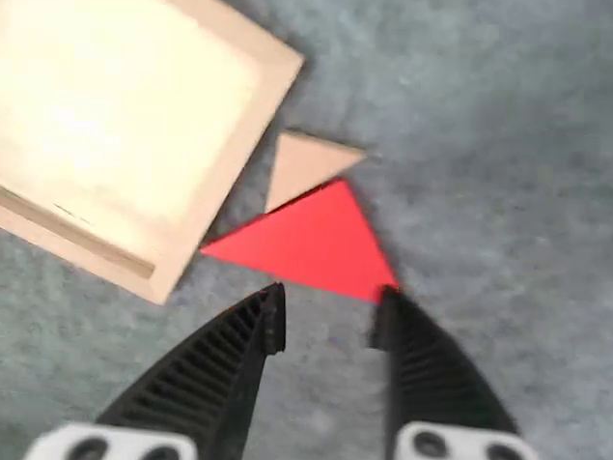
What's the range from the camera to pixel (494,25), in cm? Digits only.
16.0
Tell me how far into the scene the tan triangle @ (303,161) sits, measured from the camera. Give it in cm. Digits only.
17.4
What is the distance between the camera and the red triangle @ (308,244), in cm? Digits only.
18.6
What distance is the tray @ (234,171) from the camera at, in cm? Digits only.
17.4
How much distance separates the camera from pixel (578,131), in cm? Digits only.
17.4
